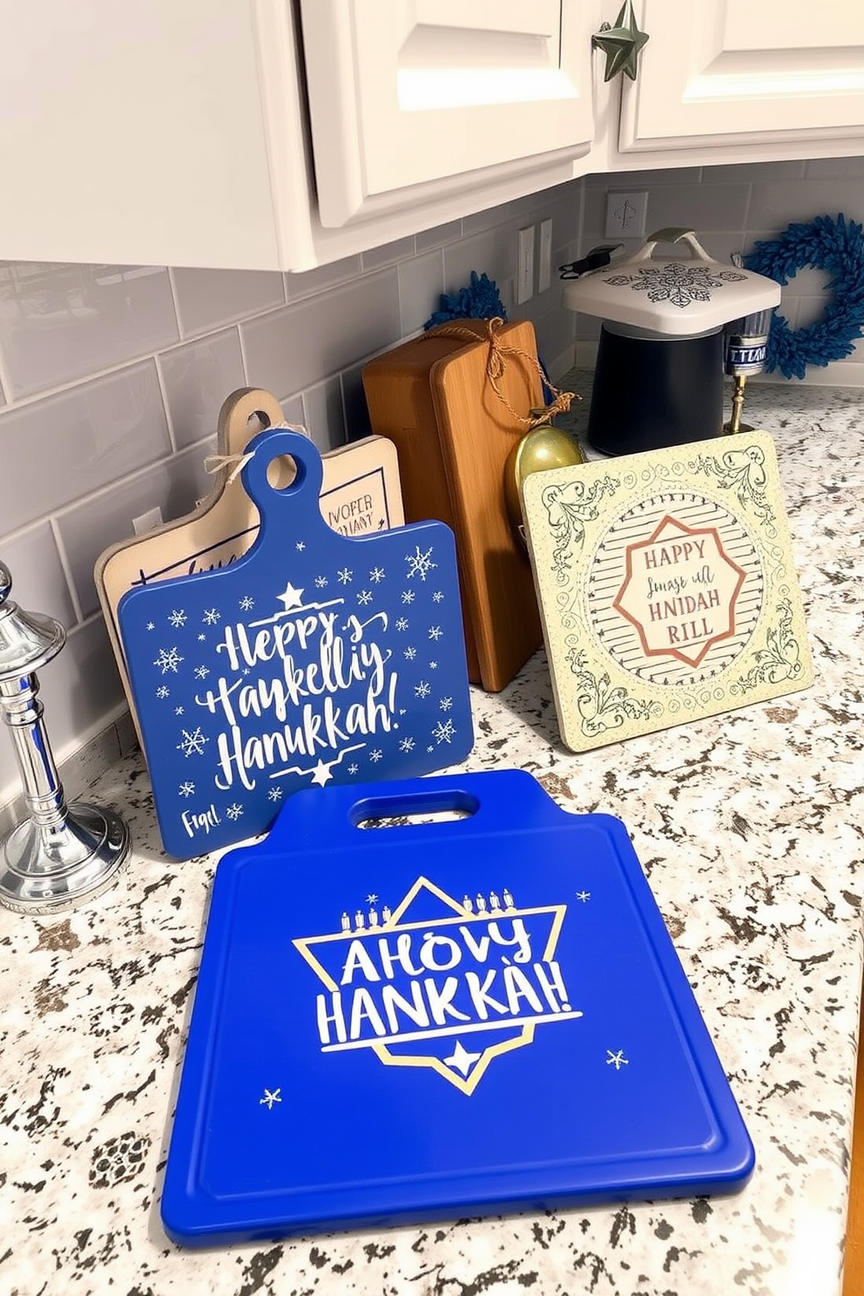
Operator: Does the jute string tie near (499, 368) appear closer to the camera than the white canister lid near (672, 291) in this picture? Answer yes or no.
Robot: Yes
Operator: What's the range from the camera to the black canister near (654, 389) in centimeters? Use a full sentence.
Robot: The depth of the black canister near (654, 389) is 123.7 cm.
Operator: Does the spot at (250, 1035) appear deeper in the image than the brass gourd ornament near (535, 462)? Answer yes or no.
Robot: No
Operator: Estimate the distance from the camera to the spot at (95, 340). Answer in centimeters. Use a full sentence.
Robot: In camera coordinates, the spot at (95, 340) has a depth of 82.9 cm.
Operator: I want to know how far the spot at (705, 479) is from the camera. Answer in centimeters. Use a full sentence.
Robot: Seen from the camera, the spot at (705, 479) lies at a depth of 94.7 cm.
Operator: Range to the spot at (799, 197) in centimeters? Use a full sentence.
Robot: The camera is separated from the spot at (799, 197) by 154.8 cm.
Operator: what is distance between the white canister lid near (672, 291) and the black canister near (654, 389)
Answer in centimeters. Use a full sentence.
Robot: The distance from the white canister lid near (672, 291) to the black canister near (654, 389) is 9.4 cm.
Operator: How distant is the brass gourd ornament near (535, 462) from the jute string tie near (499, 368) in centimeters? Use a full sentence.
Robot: Going straight from the jute string tie near (499, 368) to the brass gourd ornament near (535, 462) covers 7.6 cm.
